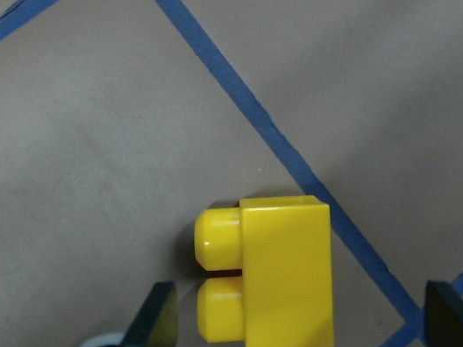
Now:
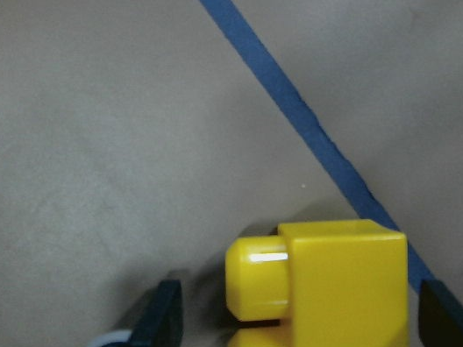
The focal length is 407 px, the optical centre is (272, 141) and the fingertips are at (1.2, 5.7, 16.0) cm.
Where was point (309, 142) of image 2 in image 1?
[264, 136]
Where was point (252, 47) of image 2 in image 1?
[218, 62]
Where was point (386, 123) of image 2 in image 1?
[326, 120]
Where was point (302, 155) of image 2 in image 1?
[259, 146]
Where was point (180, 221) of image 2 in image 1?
[162, 197]
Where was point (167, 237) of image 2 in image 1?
[153, 209]
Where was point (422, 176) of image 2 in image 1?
[355, 161]
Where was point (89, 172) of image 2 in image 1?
[91, 160]
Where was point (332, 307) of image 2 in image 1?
[274, 260]
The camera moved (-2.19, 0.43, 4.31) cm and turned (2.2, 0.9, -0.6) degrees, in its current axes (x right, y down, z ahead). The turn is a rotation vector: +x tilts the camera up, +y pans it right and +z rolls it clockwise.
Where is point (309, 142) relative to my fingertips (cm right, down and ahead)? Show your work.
Match in image 1: (264, 136)
Lens distortion: small
With the camera's turn undone = (264, 136) rotated by (-2.2, -0.9, 0.6) degrees = (258, 152)
Disparity in x = 258 - 309 = -51 px
Pixels from centre = 258 - 272 = -14 px
Depth = (focal length * move right - pixels from centre * move ahead) / disparity = (407 * (-2.19) - (-14) * 4.31) / (-51) = (-891.33 - (-60.34)) / (-51) = -830.99 / (-51) = 16.3 cm
Right of the camera = (x - centre x) * depth / focal length = (309 - 272) * 16.3 / 407 = 1.5 cm
Down from the camera = (y - centre y) * depth / focal length = (142 - 141) * 16.3 / 407 = 0.0 cm
Offset = (right, down, depth) - fingertips = (1.5, 0.0, 16.3) - (1.2, 5.7, 16.0) = (0.3, -5.7, 0.3) cm
Between the fingers? no
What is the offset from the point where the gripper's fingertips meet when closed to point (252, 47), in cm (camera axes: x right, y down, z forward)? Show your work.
Match in image 1: (218, 62)
Lens distortion: small
With the camera's turn undone = (218, 62) rotated by (-2.2, -0.9, 0.6) degrees = (213, 77)
Disparity in x = 213 - 252 = -39 px
Pixels from centre = 213 - 272 = -59 px
Depth = (focal length * move right - pixels from centre * move ahead) / disparity = (407 * (-2.19) - (-59) * 4.31) / (-39) = (-891.33 - (-254.29)) / (-39) = -637.04 / (-39) = 16.3 cm
Right of the camera = (x - centre x) * depth / focal length = (252 - 272) * 16.3 / 407 = -0.8 cm
Down from the camera = (y - centre y) * depth / focal length = (47 - 141) * 16.3 / 407 = -3.8 cm
Offset = (right, down, depth) - fingertips = (-0.8, -3.8, 16.3) - (1.2, 5.7, 16.0) = (-2.0, -9.5, 0.3) cm
Between the fingers? no
